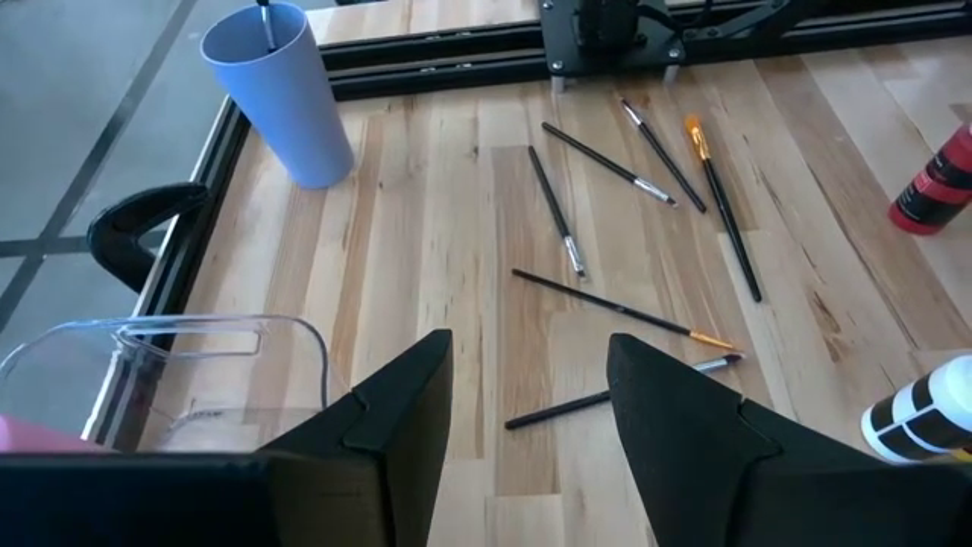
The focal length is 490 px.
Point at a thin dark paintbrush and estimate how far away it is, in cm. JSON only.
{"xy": [527, 275], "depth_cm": 35.8}
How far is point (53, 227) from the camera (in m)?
1.711
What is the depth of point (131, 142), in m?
1.937
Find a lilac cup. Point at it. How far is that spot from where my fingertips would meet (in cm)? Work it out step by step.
Where the fingertips would meet: at (535, 363), depth ~ 11.0 cm
Lilac cup: at (275, 82), depth ~ 34.0 cm
Ahead = object depth - fingertip depth = 34.0 - 11.0 = 23.0 cm
Right of the fingertips ~ -15.9 cm
Down from the fingertips ~ -15.5 cm
Straight-line distance = sqrt(ahead**2 + right**2 + down**2) = sqrt(23.0**2 + (-15.9)**2 + (-15.5)**2) = 32.0 cm
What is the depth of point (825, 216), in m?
0.363
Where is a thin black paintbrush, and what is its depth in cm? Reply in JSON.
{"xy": [535, 158], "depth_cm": 42.3}
